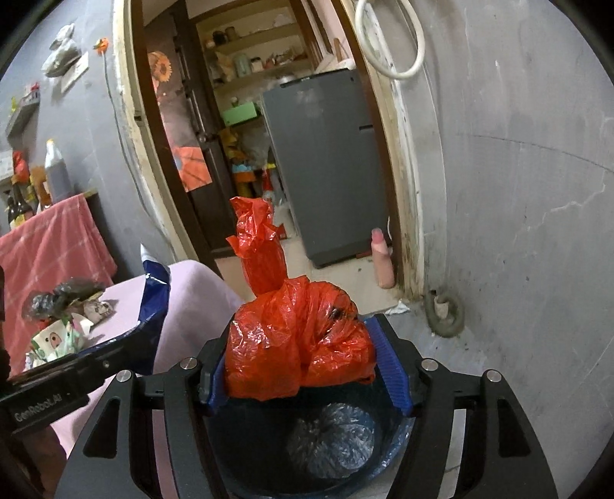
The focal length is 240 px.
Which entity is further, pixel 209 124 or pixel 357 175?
pixel 209 124

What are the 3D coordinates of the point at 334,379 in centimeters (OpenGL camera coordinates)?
(1.2, -4.9, -8.4)

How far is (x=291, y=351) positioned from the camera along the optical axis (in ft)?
0.273

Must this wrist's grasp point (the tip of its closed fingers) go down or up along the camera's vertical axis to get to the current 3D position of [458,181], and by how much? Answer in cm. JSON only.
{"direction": "up", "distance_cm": 23.5}

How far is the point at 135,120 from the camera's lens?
1.543 feet

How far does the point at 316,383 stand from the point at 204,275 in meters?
0.300

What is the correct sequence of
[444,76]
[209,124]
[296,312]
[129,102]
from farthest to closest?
1. [209,124]
2. [129,102]
3. [444,76]
4. [296,312]

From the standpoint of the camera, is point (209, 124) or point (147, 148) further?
point (209, 124)

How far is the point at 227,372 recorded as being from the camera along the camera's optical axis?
7.8 cm

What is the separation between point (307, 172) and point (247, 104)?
0.966 m

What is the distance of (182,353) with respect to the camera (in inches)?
8.61

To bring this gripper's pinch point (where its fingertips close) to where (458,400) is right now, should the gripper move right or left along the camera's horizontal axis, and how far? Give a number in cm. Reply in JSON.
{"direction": "right", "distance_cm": 5.3}

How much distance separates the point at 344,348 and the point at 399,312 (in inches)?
29.69

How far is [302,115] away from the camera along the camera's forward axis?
0.821m

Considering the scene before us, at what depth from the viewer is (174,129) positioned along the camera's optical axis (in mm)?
1158

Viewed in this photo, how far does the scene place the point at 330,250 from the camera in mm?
1103

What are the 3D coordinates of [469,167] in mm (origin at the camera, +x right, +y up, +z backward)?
(398, 215, -438)

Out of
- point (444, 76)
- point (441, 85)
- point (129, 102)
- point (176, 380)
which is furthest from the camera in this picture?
point (129, 102)

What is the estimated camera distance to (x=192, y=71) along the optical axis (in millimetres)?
1024

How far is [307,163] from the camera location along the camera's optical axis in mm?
915

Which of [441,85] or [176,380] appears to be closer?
[176,380]

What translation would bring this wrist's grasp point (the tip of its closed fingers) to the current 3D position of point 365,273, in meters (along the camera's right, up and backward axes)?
(0.266, -0.041, -0.890)

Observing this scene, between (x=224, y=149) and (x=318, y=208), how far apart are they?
0.784 m

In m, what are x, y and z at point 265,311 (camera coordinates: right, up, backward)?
(-0.016, -0.023, -0.095)

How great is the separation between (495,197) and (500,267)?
162 mm

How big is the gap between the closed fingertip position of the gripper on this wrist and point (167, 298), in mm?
112

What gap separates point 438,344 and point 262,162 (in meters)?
1.604
